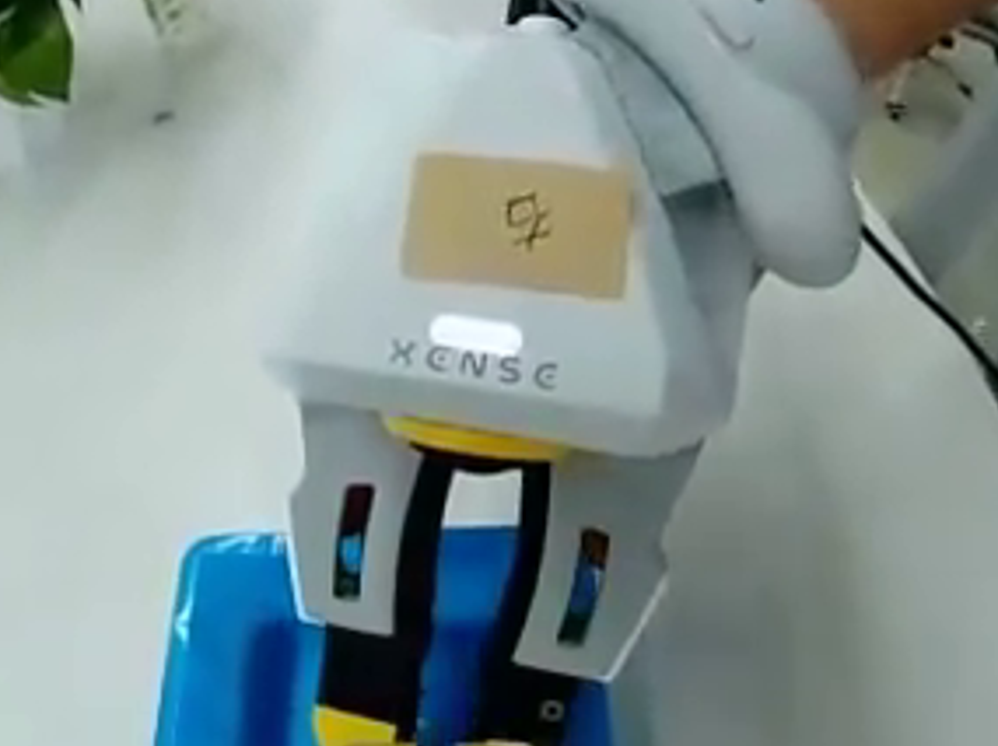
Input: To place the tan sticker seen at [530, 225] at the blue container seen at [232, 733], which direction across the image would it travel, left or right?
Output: Left
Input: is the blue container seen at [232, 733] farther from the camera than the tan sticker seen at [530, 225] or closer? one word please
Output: Farther
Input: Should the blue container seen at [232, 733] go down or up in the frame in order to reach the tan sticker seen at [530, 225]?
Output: Up
